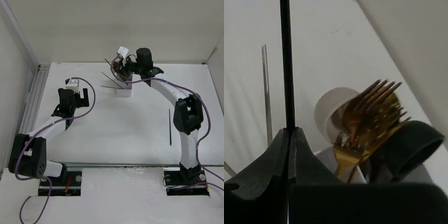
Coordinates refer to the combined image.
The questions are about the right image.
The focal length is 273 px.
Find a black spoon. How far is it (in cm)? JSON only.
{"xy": [409, 147], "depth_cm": 19.5}
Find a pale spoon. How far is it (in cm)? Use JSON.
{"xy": [329, 110], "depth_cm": 20.3}
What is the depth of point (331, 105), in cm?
20.5
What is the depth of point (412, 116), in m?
0.398
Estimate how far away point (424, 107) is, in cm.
41.1
